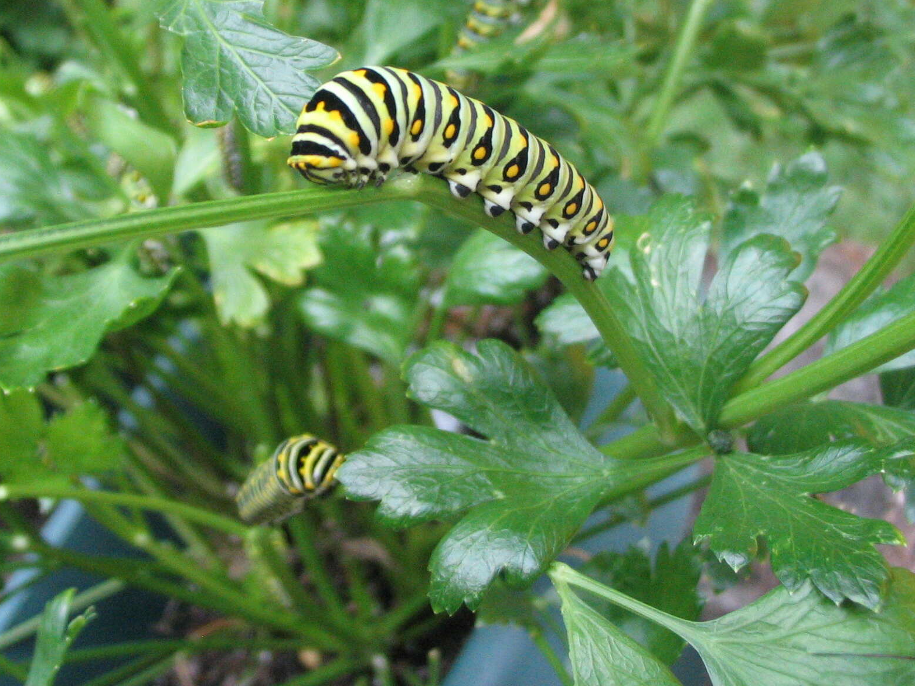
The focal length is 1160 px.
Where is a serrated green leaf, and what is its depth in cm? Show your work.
Pixel: (485, 473)
Opposite edges: (415, 355), (543, 569)
Size in pixels = √((543 - 415)² + (569 - 355)²) = 249 px
True size ≈ 3.0 cm
Distance from the camera = focal length · true size / size in pixels = 1160 · 3.0 / 249 = 14.0 cm
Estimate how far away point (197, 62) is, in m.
0.130
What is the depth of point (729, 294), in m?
0.142
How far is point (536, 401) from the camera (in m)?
0.147
